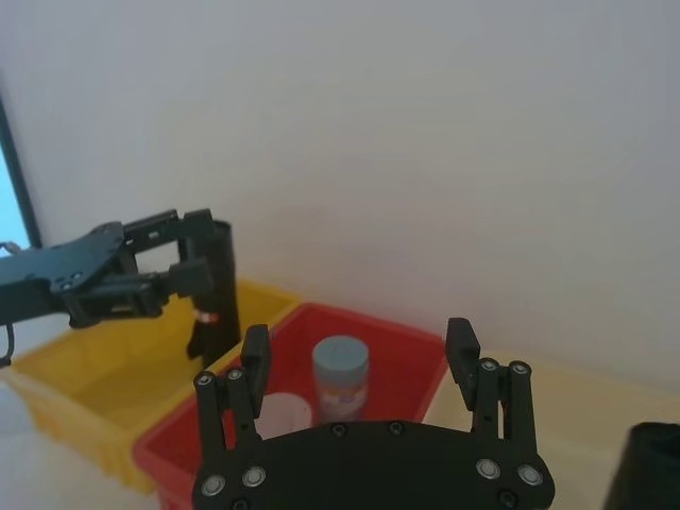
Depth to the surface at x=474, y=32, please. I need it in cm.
33.0 cm.
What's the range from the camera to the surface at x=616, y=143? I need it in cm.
30.4 cm.
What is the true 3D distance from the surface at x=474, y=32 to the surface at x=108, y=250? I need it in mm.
311 mm.
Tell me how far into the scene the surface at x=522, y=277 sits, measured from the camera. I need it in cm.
37.6 cm.
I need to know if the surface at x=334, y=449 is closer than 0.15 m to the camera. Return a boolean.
True
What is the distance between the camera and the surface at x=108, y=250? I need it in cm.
24.3 cm.
